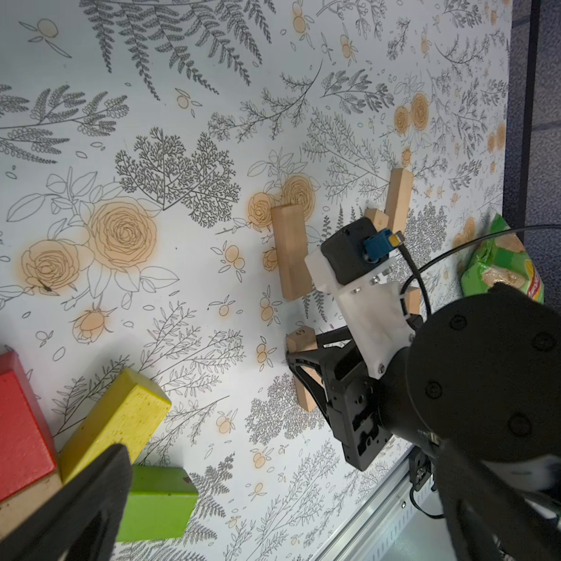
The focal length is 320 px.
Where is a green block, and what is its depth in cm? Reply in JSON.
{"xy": [163, 497], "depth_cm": 20.5}
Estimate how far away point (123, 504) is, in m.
0.097
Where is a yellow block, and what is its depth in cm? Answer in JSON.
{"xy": [129, 412], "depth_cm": 18.4}
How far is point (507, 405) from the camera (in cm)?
11.5
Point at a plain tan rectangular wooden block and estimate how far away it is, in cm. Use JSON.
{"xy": [291, 240], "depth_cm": 26.2}
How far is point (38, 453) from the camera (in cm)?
16.0
